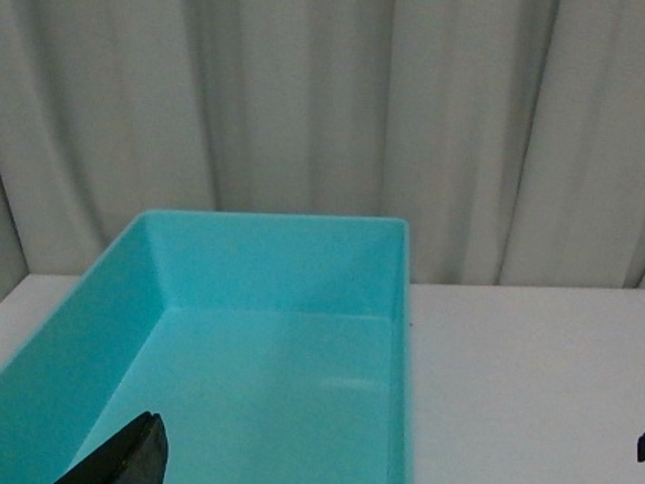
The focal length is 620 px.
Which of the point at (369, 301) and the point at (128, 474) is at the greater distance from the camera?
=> point at (369, 301)
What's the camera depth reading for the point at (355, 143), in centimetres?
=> 51.7
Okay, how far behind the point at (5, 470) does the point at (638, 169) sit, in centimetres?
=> 16.6
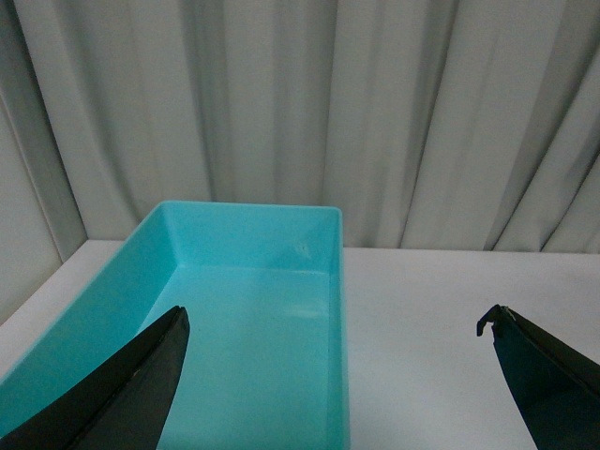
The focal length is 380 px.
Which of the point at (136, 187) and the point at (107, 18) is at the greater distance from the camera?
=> point at (136, 187)
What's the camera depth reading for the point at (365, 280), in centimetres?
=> 52.2
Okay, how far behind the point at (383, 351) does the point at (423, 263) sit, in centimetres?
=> 14.6
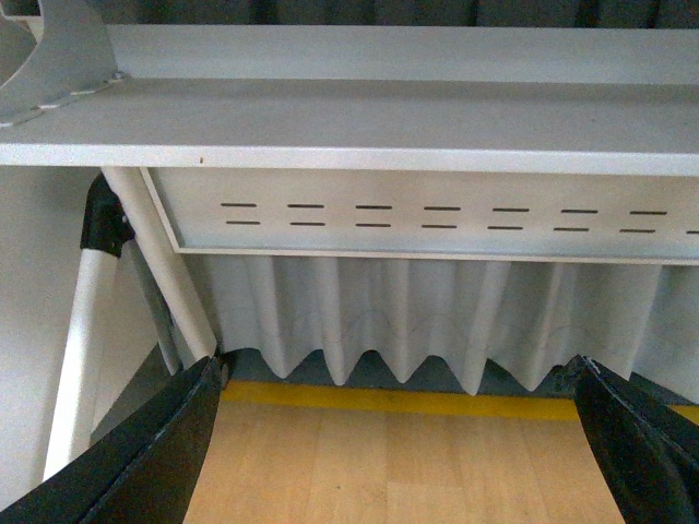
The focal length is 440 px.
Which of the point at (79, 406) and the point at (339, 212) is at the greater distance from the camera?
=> point at (339, 212)
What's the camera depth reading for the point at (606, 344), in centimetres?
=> 69.7
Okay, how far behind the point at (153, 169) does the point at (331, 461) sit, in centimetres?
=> 18.2
